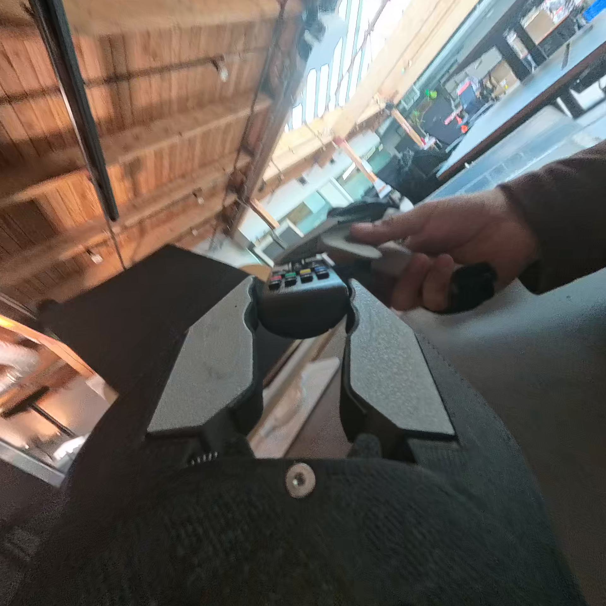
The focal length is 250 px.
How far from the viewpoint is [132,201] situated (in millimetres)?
4018

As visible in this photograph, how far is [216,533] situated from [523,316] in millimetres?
308

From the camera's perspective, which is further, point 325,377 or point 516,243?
point 325,377

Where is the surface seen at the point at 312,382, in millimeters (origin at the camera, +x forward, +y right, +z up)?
(496, 18, -155)

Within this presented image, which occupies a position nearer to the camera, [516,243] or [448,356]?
[516,243]

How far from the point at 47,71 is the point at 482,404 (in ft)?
11.525

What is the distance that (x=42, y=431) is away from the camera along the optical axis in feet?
13.498

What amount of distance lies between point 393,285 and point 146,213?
4.876 meters

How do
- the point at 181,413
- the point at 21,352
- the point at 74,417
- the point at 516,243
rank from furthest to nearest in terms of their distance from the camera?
the point at 74,417 > the point at 21,352 > the point at 516,243 > the point at 181,413

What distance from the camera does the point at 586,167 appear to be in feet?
0.571

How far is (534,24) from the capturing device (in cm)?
344.7

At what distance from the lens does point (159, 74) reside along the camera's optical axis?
109.02 inches

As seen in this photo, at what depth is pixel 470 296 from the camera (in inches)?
7.48

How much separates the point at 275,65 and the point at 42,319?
5.057 m

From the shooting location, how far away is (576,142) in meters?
0.312

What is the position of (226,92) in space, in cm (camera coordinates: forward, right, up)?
(375.1, -113.4, 311.3)

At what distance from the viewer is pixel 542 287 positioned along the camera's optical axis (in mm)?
205
